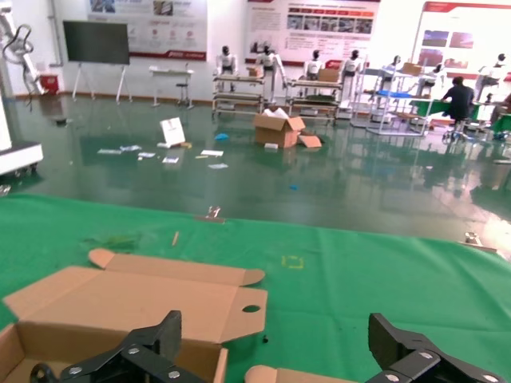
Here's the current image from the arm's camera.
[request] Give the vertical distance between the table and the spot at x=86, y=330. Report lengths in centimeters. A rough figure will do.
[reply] It's 4 cm up.
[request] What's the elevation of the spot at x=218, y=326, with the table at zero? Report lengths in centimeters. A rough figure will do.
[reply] It's 4 cm up.
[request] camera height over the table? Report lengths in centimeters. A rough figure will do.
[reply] It's 33 cm up.
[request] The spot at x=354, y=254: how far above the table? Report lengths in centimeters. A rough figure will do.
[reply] Its height is 0 cm.
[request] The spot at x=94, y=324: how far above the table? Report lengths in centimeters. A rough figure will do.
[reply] Its height is 4 cm.
